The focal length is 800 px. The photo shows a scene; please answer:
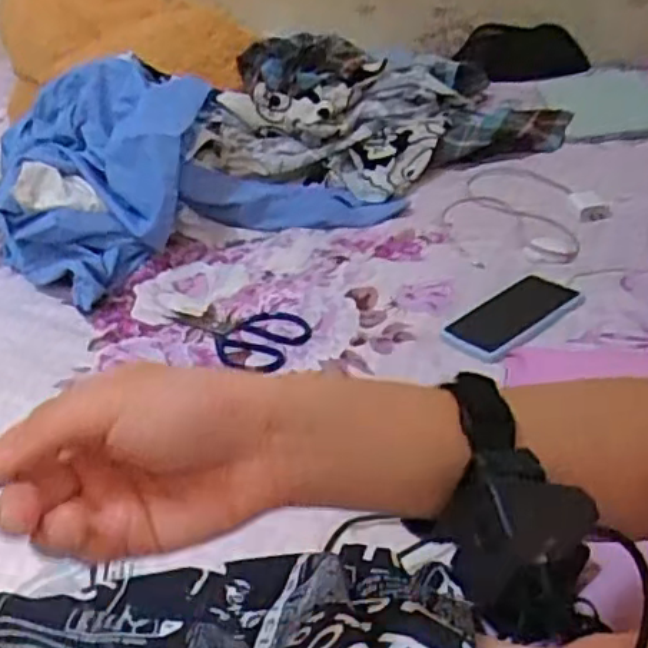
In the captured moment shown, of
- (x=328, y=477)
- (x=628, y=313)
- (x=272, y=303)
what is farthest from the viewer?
(x=272, y=303)

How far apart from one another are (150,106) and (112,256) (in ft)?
0.69

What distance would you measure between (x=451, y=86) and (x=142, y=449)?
1.22 metres

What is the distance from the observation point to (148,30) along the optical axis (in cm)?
134.7

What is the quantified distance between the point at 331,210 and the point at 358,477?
839 mm

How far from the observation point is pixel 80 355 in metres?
0.94

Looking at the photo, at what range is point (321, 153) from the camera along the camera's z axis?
1.26 m

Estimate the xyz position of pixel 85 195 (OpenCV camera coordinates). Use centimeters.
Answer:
(-31.8, -17.1, 106.0)

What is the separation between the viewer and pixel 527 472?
35.0cm

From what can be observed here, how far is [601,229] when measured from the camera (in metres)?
1.06

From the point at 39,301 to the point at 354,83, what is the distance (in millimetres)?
618

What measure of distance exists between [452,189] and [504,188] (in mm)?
74

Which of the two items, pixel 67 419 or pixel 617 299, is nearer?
pixel 67 419

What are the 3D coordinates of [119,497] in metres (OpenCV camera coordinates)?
(-0.086, 0.073, 0.330)

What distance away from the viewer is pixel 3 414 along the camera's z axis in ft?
2.87

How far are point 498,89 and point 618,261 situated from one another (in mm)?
623

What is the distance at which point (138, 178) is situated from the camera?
1.07 metres

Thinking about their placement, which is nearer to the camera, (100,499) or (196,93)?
(100,499)

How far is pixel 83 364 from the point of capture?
926 mm

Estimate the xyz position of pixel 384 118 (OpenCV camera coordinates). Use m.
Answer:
(0.095, -0.329, 1.298)

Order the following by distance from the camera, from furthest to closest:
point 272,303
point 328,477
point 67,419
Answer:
point 272,303 → point 328,477 → point 67,419

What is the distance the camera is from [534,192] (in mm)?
1157

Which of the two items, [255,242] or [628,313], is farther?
[255,242]
